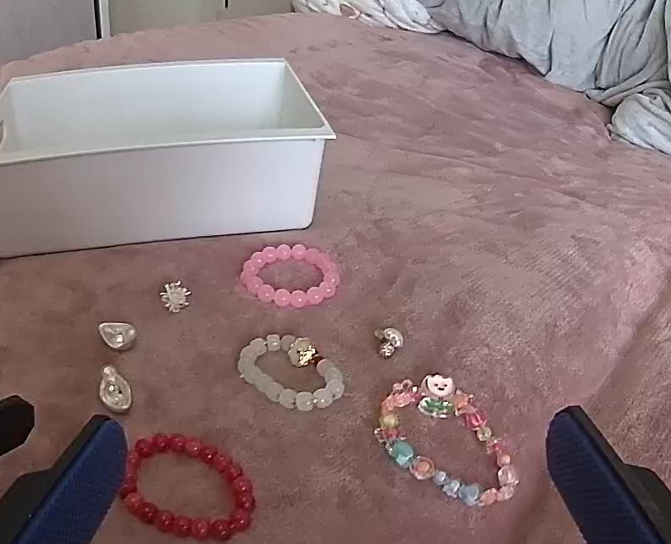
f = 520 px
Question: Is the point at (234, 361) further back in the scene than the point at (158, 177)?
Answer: no

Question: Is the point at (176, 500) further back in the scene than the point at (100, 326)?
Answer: no

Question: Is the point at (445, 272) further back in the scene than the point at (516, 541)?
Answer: yes

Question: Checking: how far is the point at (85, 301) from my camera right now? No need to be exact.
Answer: Approximately 34 cm.

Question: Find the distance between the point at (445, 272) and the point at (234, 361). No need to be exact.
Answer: About 17 cm, straight-line.

